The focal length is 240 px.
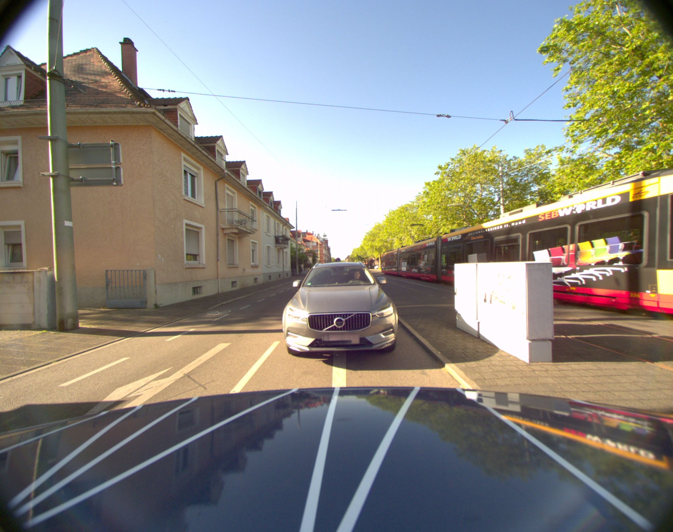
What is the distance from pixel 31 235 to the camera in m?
9.23

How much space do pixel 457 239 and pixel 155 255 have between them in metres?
14.7

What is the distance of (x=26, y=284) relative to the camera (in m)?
5.78

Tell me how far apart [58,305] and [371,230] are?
73991mm

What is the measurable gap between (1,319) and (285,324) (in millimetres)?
7737

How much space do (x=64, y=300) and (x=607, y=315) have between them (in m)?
14.1

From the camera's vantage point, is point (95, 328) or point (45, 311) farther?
point (95, 328)

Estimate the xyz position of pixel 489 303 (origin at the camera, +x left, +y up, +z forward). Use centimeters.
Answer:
(-257, -59, 399)

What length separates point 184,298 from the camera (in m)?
10.9

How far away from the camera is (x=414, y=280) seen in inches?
824

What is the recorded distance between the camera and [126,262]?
364 inches

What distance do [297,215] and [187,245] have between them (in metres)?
28.1

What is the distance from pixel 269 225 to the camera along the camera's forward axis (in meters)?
25.1

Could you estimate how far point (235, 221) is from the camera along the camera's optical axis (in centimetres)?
1671

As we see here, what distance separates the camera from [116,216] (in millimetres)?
9182

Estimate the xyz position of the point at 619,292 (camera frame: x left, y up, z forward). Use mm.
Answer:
(-6841, -582, 5737)

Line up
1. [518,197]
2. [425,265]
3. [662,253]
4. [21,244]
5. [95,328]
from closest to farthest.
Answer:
[662,253] < [95,328] < [21,244] < [425,265] < [518,197]

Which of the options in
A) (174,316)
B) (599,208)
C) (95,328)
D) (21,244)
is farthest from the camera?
(21,244)

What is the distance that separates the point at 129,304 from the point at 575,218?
15052mm

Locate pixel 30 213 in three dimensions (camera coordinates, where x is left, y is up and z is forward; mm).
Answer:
(11963, 2128, 9199)

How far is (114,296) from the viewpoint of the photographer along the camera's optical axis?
9162 mm

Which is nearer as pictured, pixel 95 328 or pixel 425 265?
pixel 95 328
